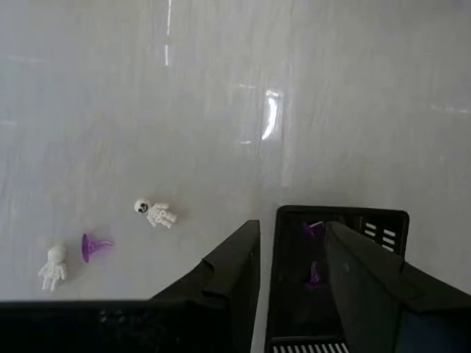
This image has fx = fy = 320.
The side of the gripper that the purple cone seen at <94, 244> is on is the left.
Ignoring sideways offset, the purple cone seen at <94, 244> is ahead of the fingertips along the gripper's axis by 131 millimeters.
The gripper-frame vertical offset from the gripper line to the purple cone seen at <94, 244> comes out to 86 millimeters down.
